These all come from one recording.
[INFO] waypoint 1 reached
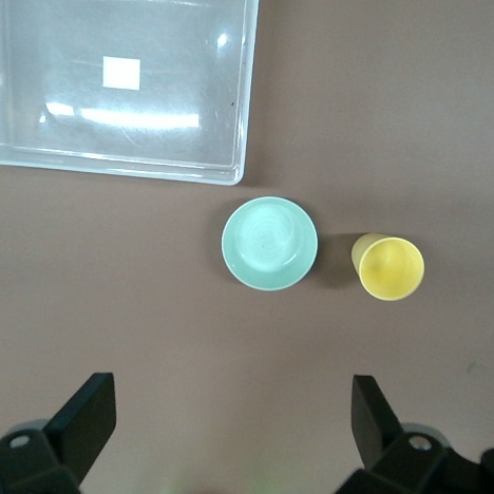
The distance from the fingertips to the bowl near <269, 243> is 40 cm.
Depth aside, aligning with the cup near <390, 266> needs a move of 18 cm to the right and 0 cm up.
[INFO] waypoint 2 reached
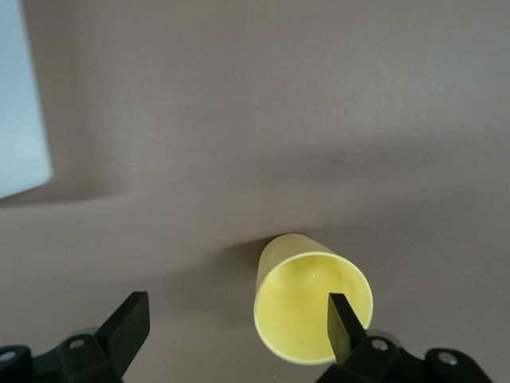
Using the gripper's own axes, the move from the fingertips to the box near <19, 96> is 18 cm to the left, 13 cm up and 9 cm forward.
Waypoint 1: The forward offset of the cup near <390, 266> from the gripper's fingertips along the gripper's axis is 38 cm.
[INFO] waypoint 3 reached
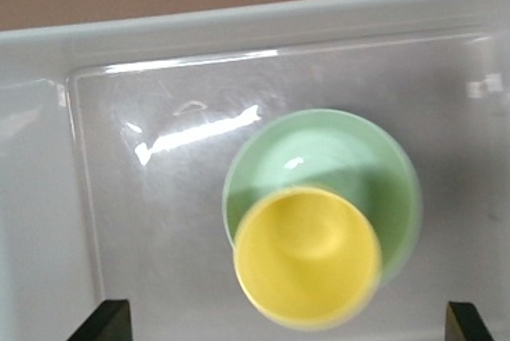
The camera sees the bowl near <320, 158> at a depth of 37 cm.
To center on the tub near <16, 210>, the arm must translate left.
